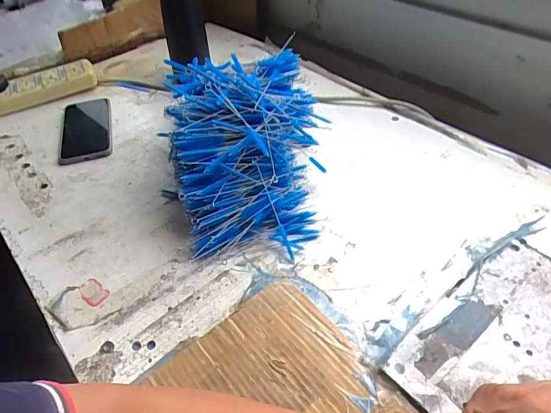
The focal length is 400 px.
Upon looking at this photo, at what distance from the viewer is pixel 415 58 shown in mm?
905

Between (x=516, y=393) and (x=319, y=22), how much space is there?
0.828m

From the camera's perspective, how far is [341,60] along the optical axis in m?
0.844

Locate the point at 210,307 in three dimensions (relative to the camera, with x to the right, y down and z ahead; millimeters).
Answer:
(-69, 106, 420)

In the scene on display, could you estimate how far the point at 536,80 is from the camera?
2.062ft

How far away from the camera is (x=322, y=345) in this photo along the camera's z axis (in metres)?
0.383

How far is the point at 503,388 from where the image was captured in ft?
0.964

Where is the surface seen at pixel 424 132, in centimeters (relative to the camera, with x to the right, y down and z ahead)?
(23.0, -11.5, 63.6)

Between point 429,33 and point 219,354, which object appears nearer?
point 219,354

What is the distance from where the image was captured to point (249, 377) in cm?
36.4

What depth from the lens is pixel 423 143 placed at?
61.2 cm

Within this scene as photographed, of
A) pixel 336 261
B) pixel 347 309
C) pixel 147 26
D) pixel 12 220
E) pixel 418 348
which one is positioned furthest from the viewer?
pixel 147 26

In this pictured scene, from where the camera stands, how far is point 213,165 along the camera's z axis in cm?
45.6

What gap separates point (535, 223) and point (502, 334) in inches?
7.01

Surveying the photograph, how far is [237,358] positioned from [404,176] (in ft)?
1.099

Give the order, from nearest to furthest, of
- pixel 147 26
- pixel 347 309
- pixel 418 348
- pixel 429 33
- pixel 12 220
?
1. pixel 418 348
2. pixel 347 309
3. pixel 12 220
4. pixel 429 33
5. pixel 147 26

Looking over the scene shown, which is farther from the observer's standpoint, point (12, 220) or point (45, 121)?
point (45, 121)

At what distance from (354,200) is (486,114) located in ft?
1.113

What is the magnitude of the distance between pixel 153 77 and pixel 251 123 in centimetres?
39.6

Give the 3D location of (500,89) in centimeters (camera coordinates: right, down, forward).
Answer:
(37.0, -19.2, 68.1)

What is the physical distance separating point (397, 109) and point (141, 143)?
0.422 m

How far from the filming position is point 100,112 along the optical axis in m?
0.690
